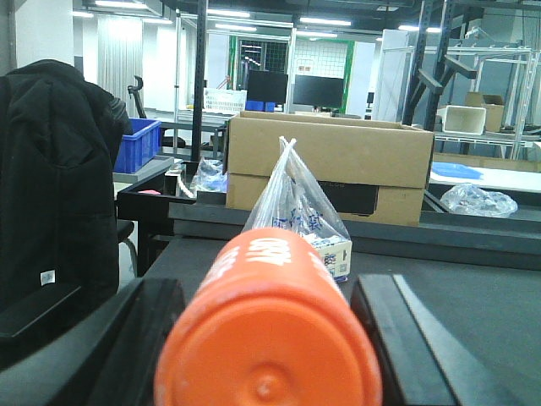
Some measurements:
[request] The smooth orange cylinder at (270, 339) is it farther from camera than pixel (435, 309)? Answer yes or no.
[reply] No
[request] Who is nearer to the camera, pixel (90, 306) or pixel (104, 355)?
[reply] Pixel (104, 355) is closest.
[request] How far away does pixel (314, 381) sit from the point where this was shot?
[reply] I'd say 7.7 cm.
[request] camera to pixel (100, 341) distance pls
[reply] Pixel (100, 341) sits about 7.8 cm away.
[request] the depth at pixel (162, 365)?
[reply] Its depth is about 8.0 cm.
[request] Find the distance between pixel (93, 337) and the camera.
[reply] Its depth is about 7.9 cm.
